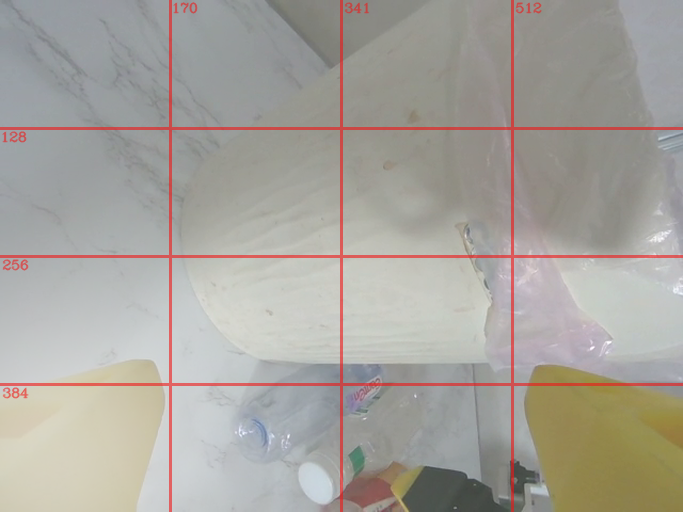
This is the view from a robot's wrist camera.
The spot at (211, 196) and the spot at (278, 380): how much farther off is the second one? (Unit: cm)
6.7
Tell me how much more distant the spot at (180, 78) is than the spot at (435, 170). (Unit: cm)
17.6
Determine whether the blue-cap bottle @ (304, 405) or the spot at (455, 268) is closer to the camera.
spot at (455, 268)
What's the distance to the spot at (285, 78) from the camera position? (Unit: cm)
48.8
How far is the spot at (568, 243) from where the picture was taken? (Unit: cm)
16.4
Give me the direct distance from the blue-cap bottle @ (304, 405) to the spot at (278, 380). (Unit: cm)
4.2
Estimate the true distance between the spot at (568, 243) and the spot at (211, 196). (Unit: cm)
23.5
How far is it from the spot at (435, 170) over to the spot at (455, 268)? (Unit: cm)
4.6
